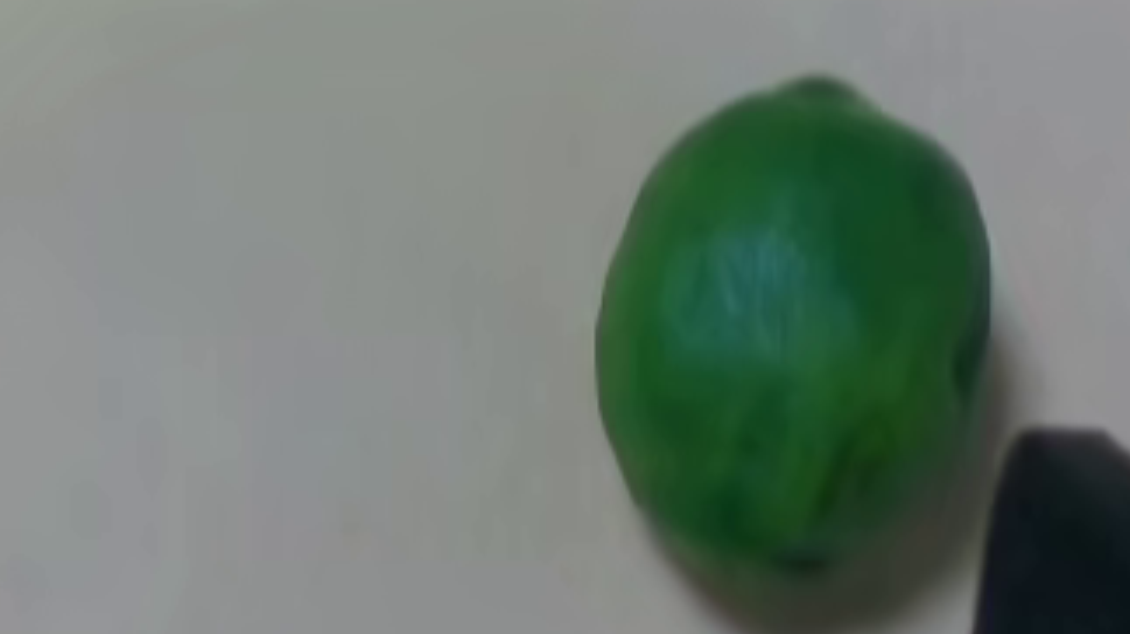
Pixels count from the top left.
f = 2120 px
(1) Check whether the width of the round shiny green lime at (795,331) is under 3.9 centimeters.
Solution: no
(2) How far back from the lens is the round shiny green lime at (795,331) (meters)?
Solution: 0.32 meters
